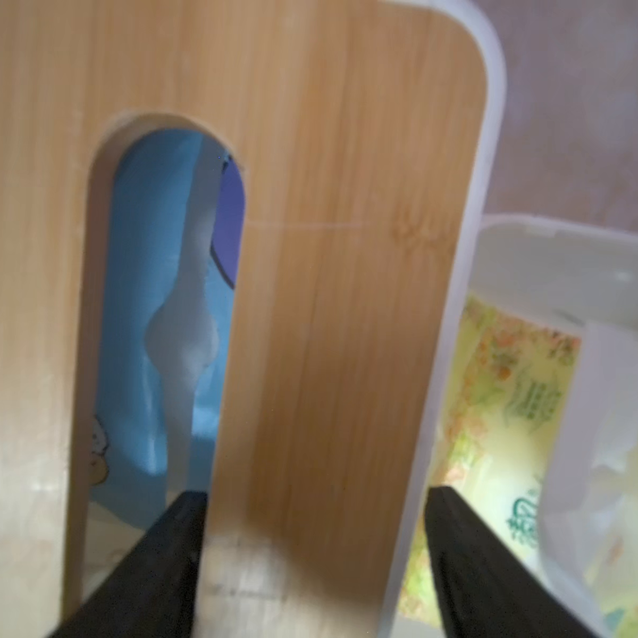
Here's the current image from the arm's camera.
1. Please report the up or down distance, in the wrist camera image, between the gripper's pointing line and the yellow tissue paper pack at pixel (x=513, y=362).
To bring the jaws onto the yellow tissue paper pack at pixel (x=513, y=362) vertically in the wrist view, the gripper should travel 2.2 centimeters up.
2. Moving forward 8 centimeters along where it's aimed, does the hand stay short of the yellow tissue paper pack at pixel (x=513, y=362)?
nope
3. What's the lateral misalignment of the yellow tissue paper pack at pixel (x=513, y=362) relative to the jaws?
Measured left/right from the fingertips, the yellow tissue paper pack at pixel (x=513, y=362) sits 6.5 centimeters right.
